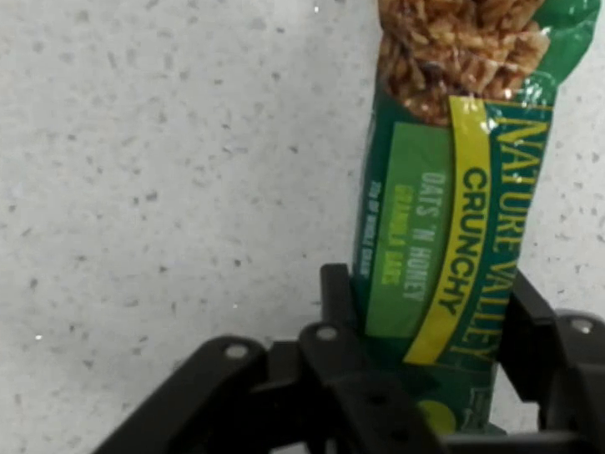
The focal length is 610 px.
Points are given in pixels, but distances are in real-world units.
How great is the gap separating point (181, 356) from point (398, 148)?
0.096m

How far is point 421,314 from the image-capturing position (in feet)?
0.466

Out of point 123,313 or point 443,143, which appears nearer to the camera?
point 443,143

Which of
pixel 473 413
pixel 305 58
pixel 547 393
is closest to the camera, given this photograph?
pixel 547 393

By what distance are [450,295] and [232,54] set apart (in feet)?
0.283

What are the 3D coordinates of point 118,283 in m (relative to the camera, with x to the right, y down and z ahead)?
(-0.053, 0.016, 0.176)

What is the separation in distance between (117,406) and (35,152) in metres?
0.079

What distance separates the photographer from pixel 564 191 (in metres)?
0.189

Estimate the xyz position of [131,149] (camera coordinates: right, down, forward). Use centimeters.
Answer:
(-4.7, -2.1, 16.9)

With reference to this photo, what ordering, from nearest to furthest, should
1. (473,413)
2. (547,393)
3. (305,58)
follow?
(547,393) → (473,413) → (305,58)

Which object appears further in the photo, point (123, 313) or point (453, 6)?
point (123, 313)

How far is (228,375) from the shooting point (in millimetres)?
111

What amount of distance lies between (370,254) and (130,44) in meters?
0.085

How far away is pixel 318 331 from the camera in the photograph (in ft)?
0.421

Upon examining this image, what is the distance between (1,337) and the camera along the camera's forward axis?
17.5 centimetres

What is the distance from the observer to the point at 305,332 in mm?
128

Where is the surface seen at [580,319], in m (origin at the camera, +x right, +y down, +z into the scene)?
(0.059, 0.020, 0.129)

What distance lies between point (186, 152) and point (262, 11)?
4.3cm

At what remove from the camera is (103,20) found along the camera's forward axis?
0.160 meters

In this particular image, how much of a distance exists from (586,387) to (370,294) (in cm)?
5.6

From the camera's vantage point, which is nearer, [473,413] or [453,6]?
[453,6]

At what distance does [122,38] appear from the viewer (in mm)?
162

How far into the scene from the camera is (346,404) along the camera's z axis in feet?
0.310
